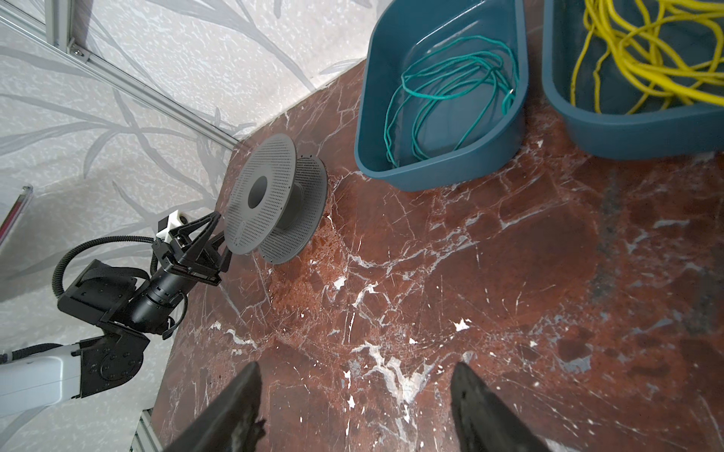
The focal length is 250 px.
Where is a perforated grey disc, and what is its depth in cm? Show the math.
Location: (283, 245)
Edge pixels: (276, 263), (321, 161)
Size in pixels = √((321 - 276)² + (263 - 161)²) = 111 px
True size ≈ 18.2 cm
Depth = focal length × true size / size in pixels = 250 × 18.2 / 111 = 41.0 cm
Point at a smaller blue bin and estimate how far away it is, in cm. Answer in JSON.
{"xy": [418, 25], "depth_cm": 33.9}
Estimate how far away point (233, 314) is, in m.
0.487
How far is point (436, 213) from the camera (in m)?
0.273
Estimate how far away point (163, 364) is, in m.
0.678
